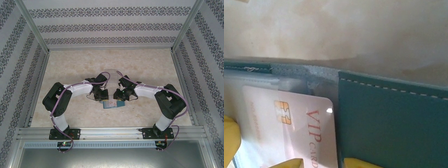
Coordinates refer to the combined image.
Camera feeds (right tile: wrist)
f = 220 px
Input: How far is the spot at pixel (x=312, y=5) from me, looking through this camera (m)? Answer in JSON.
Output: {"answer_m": 0.087}
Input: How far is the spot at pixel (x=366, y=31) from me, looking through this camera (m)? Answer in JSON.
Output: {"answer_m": 0.080}
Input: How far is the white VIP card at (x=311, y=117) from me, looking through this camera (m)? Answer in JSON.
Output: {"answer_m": 0.092}
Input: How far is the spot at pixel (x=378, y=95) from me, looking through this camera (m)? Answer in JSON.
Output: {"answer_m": 0.073}
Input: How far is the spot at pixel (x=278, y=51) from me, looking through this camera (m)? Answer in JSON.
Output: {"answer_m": 0.105}
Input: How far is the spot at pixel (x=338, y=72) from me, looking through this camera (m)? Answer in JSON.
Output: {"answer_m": 0.089}
